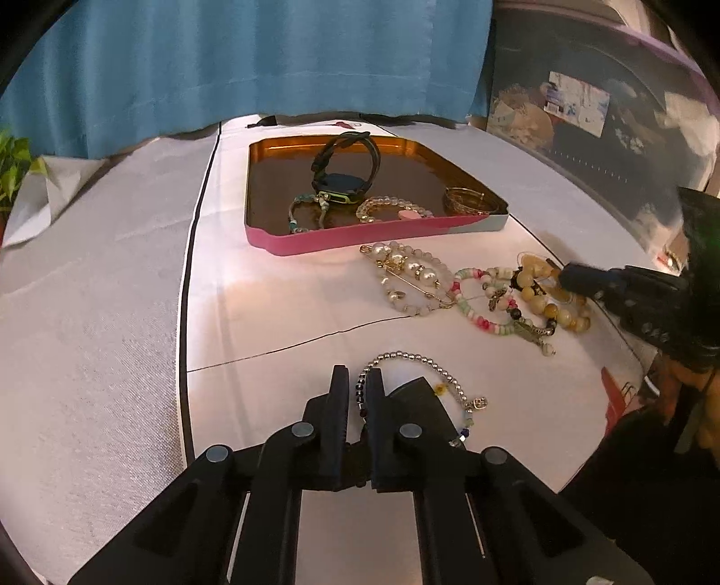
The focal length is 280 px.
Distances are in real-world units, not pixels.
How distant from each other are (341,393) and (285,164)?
1.014 ft

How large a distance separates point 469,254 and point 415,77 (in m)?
0.472

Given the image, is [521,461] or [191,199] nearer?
[521,461]

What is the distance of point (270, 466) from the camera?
0.062 metres

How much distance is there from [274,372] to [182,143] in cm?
53.7

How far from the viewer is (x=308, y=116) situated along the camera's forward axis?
47.5 centimetres

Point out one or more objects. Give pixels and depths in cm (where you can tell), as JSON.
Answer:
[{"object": "gold bangle", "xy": [470, 200]}, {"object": "pink-rimmed tin tray", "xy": [360, 241], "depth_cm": 19.9}, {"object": "silver bead bracelet", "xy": [428, 367]}, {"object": "pearl bracelet", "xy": [412, 270]}, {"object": "black watch", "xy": [344, 180], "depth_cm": 24.4}, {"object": "blue curtain", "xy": [248, 59]}]

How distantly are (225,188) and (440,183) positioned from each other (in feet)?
0.823

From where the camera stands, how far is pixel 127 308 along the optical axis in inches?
5.68

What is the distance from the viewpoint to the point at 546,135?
440mm

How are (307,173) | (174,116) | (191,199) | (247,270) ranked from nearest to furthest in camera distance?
(247,270)
(191,199)
(307,173)
(174,116)

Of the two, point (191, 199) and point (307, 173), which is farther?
point (307, 173)

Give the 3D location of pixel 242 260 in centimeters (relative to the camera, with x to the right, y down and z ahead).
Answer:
(-8.2, -3.2, 18.2)

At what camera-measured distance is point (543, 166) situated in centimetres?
45.1

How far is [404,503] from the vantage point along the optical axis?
3.67 inches

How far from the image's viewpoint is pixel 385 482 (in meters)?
0.063

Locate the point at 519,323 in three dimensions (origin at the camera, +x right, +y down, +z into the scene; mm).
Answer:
(106, 12, 159)

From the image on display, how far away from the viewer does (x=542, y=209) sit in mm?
304
